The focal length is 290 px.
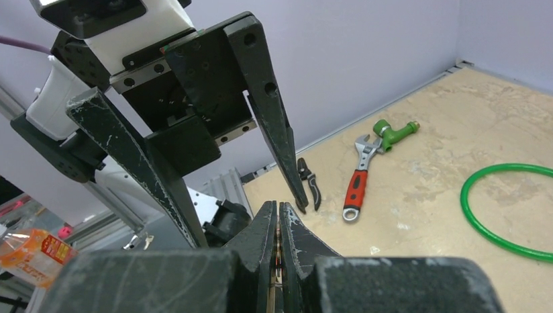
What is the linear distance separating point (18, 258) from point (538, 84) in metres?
1.232

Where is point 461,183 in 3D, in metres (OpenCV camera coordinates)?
(0.352, 0.052, 0.543)

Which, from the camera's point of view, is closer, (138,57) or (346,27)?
(138,57)

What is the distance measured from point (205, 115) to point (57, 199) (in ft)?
3.054

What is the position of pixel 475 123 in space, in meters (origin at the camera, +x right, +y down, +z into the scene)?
(0.444, -0.073, 0.636)

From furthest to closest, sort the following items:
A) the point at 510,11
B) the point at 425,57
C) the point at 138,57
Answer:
the point at 425,57
the point at 510,11
the point at 138,57

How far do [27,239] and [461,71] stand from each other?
3.780 feet

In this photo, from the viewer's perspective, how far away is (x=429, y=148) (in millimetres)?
631

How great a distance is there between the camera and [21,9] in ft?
1.700

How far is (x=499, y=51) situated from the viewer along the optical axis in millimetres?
726

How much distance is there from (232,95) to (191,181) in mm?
637

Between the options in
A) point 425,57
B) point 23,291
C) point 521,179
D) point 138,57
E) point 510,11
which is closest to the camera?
point 138,57

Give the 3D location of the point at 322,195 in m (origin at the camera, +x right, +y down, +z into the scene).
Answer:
(0.102, 0.087, 0.648)

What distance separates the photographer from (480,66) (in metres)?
0.797

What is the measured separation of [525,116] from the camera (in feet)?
1.979

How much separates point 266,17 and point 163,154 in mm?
527

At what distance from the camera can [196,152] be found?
23.0 centimetres

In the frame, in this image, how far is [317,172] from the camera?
707 millimetres

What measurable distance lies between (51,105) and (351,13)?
0.632m

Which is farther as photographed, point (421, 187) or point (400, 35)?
point (400, 35)

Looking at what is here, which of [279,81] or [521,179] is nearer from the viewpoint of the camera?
[521,179]

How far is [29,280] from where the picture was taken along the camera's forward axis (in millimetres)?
674

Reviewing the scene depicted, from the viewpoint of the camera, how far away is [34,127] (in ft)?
1.345
